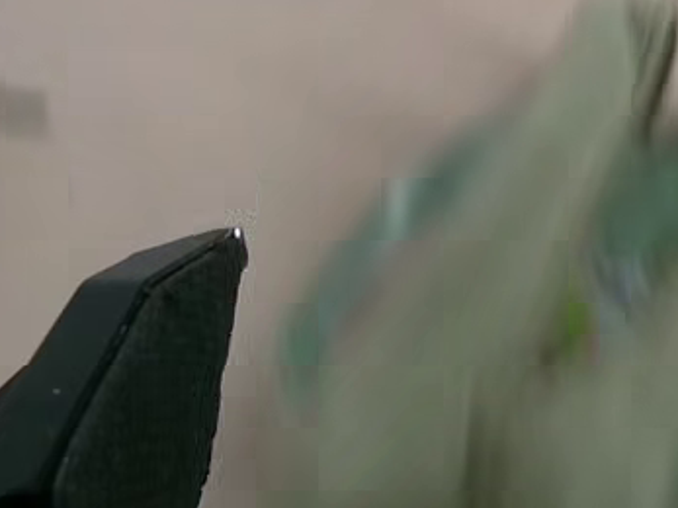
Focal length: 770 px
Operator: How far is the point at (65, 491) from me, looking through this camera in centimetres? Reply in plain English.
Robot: The point at (65, 491) has a depth from the camera of 6.3 cm.
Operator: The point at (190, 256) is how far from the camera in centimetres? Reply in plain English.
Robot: Looking through the camera, the point at (190, 256) is about 9.2 cm away.
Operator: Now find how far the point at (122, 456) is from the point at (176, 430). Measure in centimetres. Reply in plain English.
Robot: The point at (176, 430) and the point at (122, 456) are 1.2 cm apart.
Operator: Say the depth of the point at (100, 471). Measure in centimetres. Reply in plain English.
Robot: The point at (100, 471) lies at roughly 6.7 cm from the camera.
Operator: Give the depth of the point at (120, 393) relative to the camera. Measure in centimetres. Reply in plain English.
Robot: The estimated depth of the point at (120, 393) from the camera is 7.1 cm.
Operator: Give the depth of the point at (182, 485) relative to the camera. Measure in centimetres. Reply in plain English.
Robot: From the look of it, the point at (182, 485) is 8.4 cm from the camera.
